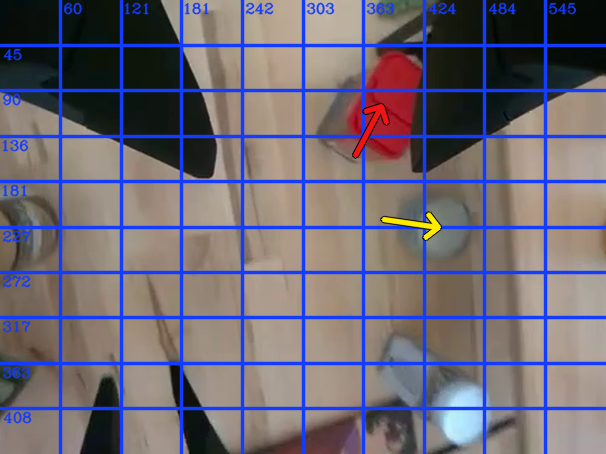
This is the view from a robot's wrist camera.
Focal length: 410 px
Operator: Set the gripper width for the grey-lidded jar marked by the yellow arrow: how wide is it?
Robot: About 6.5 centimetres
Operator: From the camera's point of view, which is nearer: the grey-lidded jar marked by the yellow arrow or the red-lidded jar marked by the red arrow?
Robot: The red-lidded jar
